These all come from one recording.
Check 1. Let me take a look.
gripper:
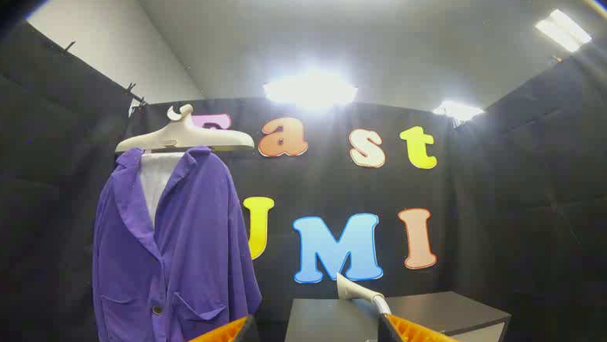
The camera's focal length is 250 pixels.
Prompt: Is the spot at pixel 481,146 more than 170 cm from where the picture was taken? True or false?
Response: false

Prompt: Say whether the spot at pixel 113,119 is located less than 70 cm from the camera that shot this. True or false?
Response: false

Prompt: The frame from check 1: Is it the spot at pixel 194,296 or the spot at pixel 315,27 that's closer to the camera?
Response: the spot at pixel 194,296

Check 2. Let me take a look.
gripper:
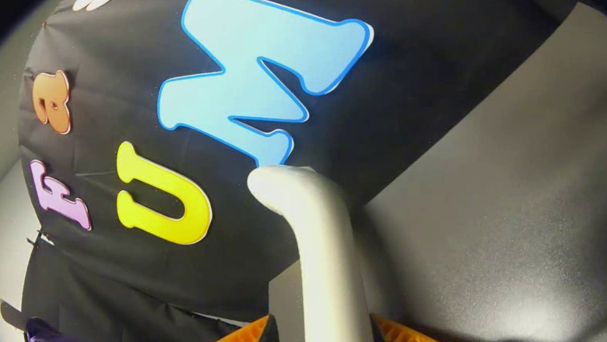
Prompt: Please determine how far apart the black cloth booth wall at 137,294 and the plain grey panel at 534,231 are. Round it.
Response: approximately 124 cm

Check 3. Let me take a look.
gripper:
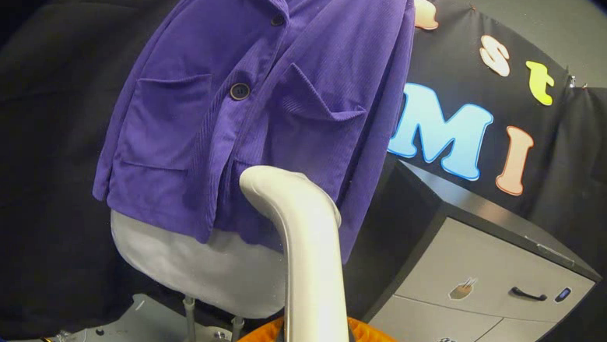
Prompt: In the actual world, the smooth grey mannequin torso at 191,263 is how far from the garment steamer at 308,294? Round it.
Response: approximately 25 cm

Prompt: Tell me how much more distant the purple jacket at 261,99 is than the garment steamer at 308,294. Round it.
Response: approximately 16 cm

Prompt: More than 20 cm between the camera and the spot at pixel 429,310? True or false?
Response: true

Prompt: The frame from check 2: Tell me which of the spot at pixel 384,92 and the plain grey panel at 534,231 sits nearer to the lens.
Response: the plain grey panel at 534,231

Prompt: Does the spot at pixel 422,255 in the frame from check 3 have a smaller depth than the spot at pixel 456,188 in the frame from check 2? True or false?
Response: false

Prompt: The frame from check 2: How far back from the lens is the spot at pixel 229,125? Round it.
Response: approximately 44 cm

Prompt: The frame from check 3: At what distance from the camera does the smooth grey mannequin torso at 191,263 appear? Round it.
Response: approximately 29 cm

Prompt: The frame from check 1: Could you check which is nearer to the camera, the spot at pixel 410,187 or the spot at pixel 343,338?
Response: the spot at pixel 343,338

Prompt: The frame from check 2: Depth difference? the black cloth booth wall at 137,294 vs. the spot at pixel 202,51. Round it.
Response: approximately 45 cm

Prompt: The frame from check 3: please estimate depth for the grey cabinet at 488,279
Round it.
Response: approximately 25 cm

